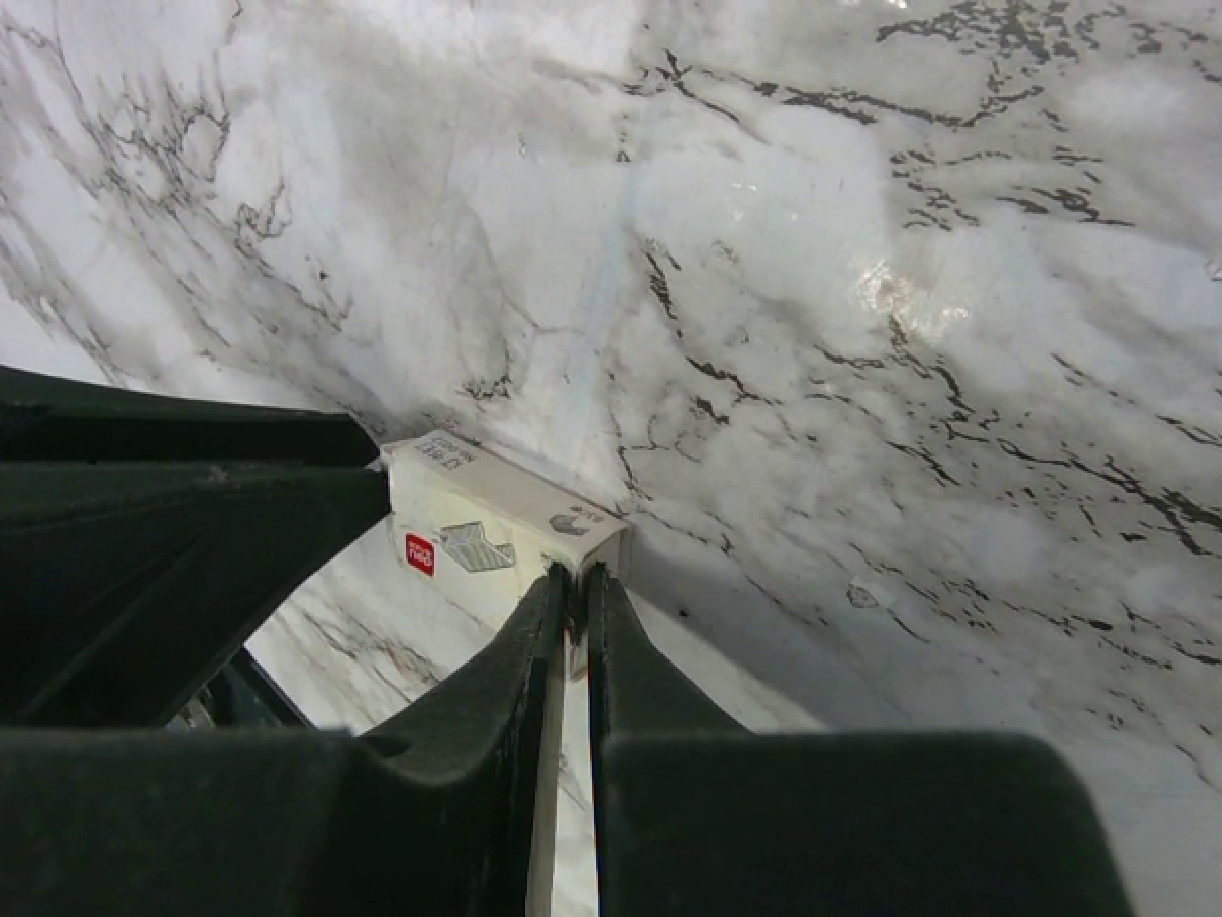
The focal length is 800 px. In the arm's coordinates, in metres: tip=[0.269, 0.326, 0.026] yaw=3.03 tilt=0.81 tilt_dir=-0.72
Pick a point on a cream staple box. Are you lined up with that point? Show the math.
Cream staple box: pixel (479, 524)
Spot straight below the gripper: (620, 569)
Error right in the image ~ -0.023 m
Error up in the image ~ 0.008 m
Image right, in the arm's axes = (cos(yaw), sin(yaw)) = (cos(3.03), sin(3.03)) = (-0.994, 0.111)
Image up, in the arm's axes = (-sin(yaw), cos(yaw)) = (-0.111, -0.994)
Move = error right * image right + error up * image up = -0.023 * (-0.994, 0.111) + 0.008 * (-0.111, -0.994) = (0.022, -0.011) m
Goal = tip + move = (0.269, 0.326) + (0.022, -0.011) = (0.291, 0.315) m
Length of the move = sqrt(0.022**2 + (-0.011)**2) = 0.025 m
Lined up (within 0.02 m)? 0.025 >= 0.02, so no
